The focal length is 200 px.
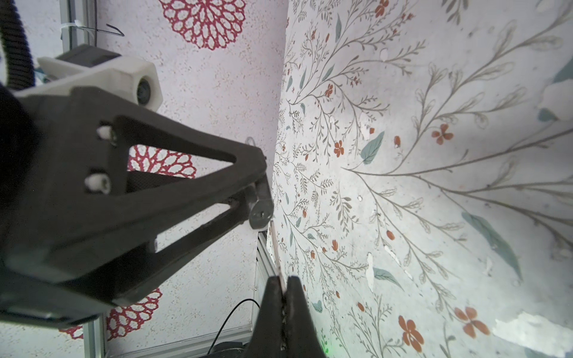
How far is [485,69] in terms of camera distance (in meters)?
0.111

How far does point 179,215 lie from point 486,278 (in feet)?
0.510

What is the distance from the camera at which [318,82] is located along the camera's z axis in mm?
279

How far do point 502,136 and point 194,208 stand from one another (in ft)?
0.501

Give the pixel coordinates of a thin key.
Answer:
(275, 247)

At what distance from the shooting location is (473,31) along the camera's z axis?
11.6 cm

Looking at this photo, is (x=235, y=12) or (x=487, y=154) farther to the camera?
(x=235, y=12)

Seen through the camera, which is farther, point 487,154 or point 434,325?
point 434,325

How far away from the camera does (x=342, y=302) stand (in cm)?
21.6

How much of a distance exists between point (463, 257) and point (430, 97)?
0.098 metres

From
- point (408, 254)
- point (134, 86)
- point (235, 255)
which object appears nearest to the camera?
point (134, 86)

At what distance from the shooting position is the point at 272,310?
72 mm

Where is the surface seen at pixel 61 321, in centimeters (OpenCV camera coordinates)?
(-9.2, 5.7, 8.3)

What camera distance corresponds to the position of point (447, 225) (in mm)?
125

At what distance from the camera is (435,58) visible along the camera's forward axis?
0.136 meters

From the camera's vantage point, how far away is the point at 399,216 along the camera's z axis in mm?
157

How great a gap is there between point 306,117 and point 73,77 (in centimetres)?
25.7

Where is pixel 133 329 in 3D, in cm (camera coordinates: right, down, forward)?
(-37.5, 36.0, 49.6)
